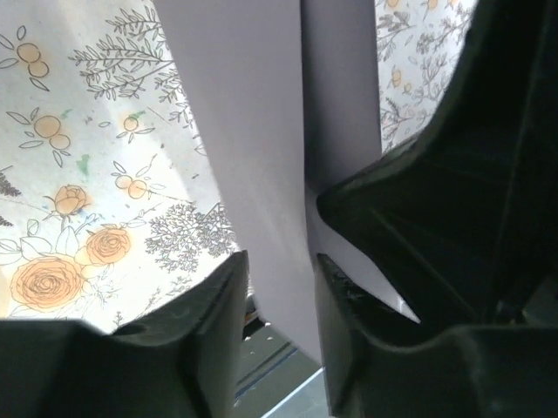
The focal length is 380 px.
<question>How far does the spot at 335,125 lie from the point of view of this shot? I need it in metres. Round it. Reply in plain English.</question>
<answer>Estimated at 0.12 m.</answer>
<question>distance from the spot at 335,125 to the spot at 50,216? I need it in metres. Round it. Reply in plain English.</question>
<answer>roughly 0.19 m</answer>
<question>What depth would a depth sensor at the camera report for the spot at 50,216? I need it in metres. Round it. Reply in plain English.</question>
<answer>The spot at 50,216 sits about 0.22 m away.</answer>
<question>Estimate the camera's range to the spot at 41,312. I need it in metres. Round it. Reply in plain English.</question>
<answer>That's 0.24 m.</answer>
